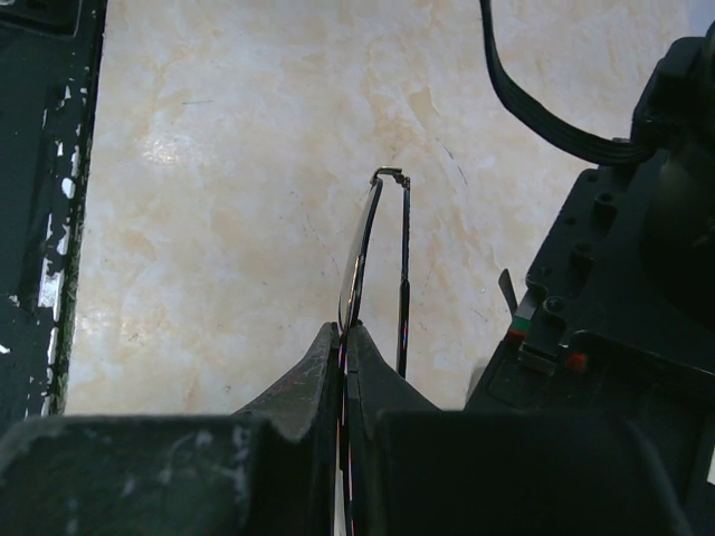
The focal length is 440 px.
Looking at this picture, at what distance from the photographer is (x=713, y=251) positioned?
3.21 inches

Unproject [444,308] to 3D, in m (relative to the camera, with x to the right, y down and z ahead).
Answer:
(0.068, 0.029, 0.346)

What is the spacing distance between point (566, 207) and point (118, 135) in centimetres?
26.4

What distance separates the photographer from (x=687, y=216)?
83 mm

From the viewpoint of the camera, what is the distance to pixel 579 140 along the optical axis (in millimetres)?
101

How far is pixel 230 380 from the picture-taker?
27.1 centimetres

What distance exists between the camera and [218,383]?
268mm

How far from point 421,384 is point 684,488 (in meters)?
0.24

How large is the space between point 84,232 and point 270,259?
11.1cm

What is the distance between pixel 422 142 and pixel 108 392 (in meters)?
0.29

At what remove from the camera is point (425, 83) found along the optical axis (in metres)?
0.38

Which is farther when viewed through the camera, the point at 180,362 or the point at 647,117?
the point at 180,362

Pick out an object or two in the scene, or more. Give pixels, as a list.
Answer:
- sunglasses [356, 259]

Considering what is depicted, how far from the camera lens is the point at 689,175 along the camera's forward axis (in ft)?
0.26

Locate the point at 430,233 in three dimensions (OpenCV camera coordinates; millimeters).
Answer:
(59, -31, 355)

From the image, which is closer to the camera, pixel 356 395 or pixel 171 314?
pixel 356 395

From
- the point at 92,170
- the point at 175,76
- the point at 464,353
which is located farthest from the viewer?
the point at 464,353

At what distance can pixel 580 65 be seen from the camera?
484 millimetres
